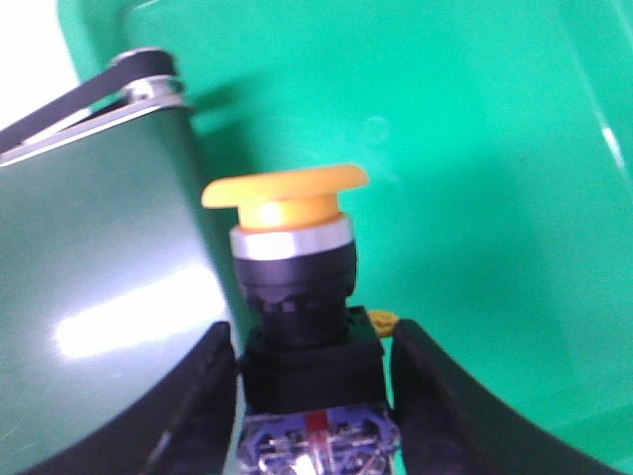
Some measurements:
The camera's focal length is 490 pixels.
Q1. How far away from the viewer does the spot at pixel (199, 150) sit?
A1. The depth is 20.5 cm.

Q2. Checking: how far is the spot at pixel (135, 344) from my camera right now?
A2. Maybe 19.8 cm.

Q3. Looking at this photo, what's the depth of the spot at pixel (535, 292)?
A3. The depth is 25.3 cm.

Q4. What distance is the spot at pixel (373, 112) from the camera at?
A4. Its depth is about 26.6 cm.

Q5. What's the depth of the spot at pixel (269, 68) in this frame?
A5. About 27.2 cm.

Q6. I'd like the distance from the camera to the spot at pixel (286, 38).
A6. The camera is 27.2 cm from the spot at pixel (286, 38).

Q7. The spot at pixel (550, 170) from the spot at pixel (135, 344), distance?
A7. Close to 21.7 cm.

